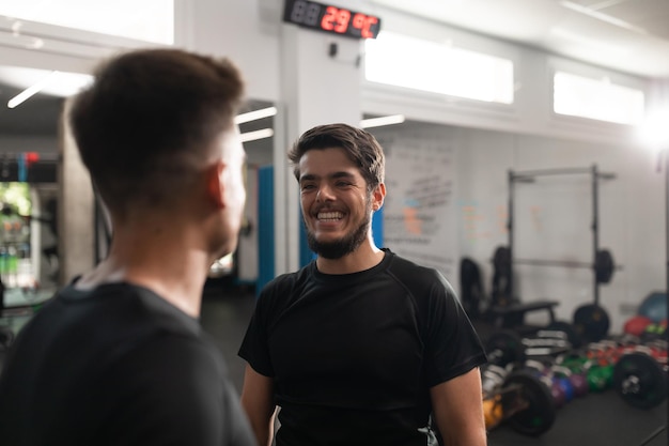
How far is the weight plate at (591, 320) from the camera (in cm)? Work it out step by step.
Edges: (591, 303), (591, 341)
Actual span: about 30.5 cm
Apparent span = 341 - 303 = 38 px
Focal length: about 550 px
Distance from the camera = focal length * actual span / apparent span = 550 * 30.5 / 38 = 441.4 cm
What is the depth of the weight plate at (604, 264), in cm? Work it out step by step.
Edges: (604, 248), (604, 283)
Actual span: about 28.3 cm
Apparent span = 283 - 248 = 35 px
Distance from the camera = focal length * actual span / apparent span = 550 * 28.3 / 35 = 444.7 cm
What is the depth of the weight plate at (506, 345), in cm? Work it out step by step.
Edges: (486, 348), (525, 348)
Actual span: about 24.9 cm
Apparent span = 525 - 486 = 39 px
Distance from the camera = focal length * actual span / apparent span = 550 * 24.9 / 39 = 351.2 cm
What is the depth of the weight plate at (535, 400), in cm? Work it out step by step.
Edges: (528, 371), (528, 435)
Actual span: about 31.5 cm
Apparent span = 435 - 371 = 64 px
Distance from the camera = focal length * actual span / apparent span = 550 * 31.5 / 64 = 270.7 cm
